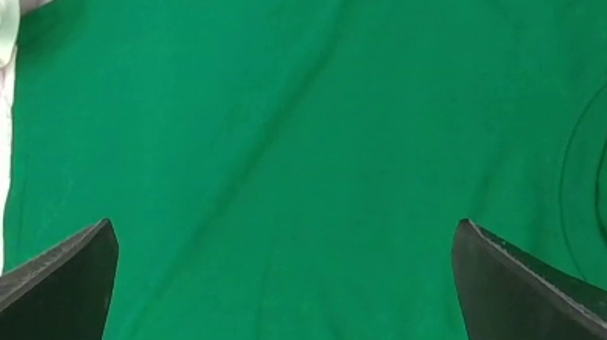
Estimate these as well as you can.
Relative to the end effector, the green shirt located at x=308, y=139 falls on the right.
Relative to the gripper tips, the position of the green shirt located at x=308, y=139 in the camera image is higher.
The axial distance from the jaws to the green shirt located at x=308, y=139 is 208 millimetres.
